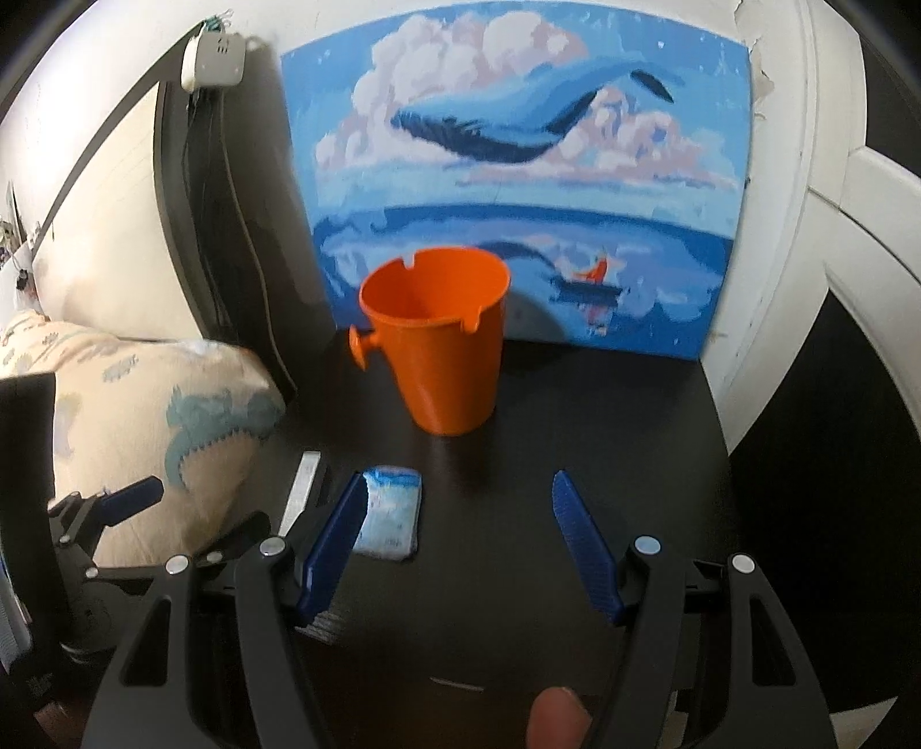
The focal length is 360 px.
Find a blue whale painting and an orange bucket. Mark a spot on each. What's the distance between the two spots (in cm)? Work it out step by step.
Blue whale painting: at (577, 142), depth ≈ 26.0 cm
Orange bucket: at (439, 352), depth ≈ 25.6 cm
Difference across the image ≈ 23.9 cm
Depth difference = 26.0 - 25.6 = 0.4 cm
Distance = √(difference across the image² + depth difference²) = √(23.9² + 0.4²) = 23.9 cm
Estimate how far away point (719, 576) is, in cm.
6.3
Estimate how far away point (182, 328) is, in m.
0.405
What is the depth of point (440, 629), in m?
0.224
